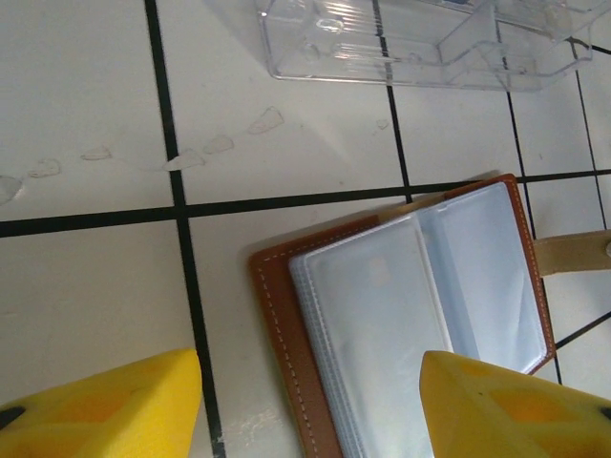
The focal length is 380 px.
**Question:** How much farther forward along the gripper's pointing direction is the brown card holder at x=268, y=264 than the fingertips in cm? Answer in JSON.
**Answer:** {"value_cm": 3.9}

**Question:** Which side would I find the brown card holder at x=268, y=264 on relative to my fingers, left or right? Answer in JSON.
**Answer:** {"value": "left"}

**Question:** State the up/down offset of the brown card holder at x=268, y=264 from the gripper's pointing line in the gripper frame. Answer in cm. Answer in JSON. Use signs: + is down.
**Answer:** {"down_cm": -0.6}

